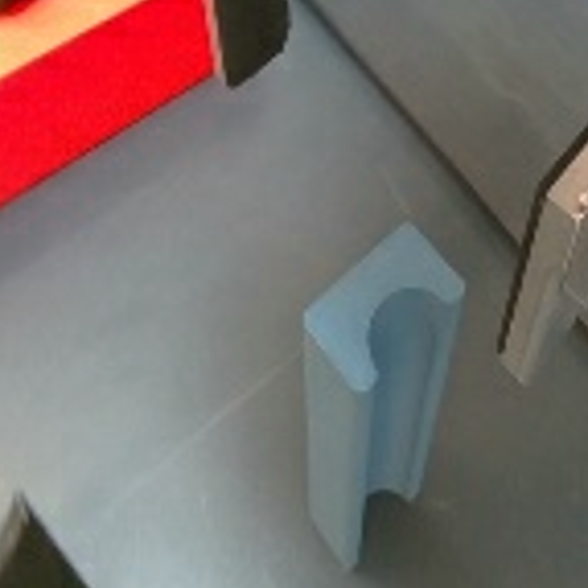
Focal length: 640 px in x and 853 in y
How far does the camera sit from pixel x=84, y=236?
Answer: Pixel x=84, y=236 sits about 31.2 cm away.
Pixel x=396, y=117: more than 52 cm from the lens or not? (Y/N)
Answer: N
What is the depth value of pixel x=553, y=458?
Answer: Somewhere near 25.0 cm.
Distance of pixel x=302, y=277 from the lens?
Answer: 29.6 cm or so.
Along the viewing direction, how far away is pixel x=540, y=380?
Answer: Its depth is about 26.6 cm.
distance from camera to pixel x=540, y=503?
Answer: That's 24.2 cm.
